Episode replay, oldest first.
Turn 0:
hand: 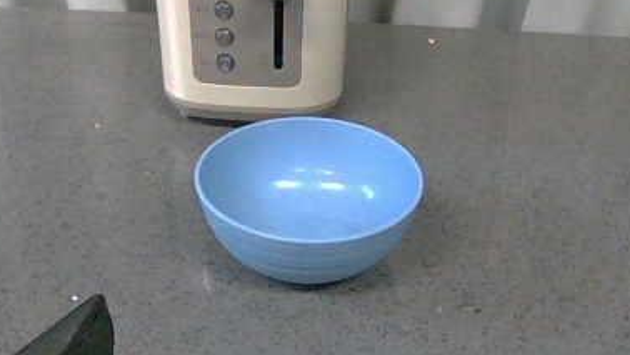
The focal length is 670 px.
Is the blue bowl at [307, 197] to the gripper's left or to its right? Left
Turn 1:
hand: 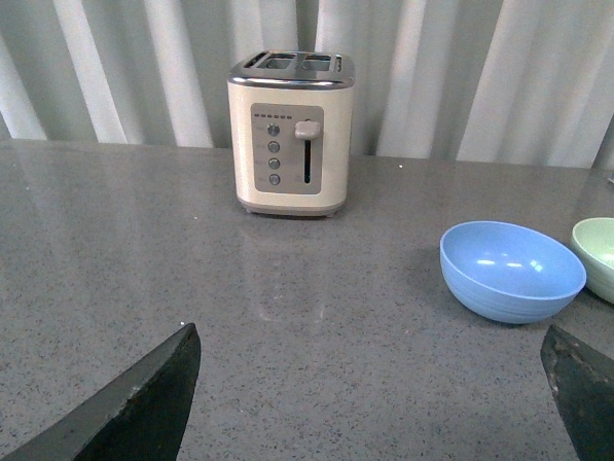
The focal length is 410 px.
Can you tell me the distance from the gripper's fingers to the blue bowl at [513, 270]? 15.3 inches
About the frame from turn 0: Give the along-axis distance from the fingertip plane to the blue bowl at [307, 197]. 12.1 inches
